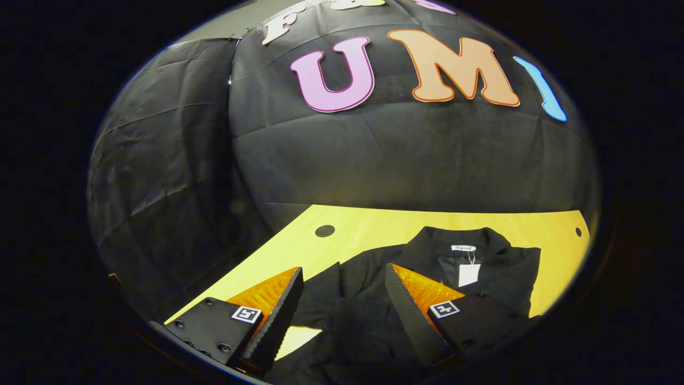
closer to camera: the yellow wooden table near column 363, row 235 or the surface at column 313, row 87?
the yellow wooden table near column 363, row 235
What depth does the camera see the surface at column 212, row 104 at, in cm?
52.8 centimeters
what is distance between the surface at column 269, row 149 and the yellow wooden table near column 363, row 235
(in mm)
519 millimeters
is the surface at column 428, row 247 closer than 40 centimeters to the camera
yes
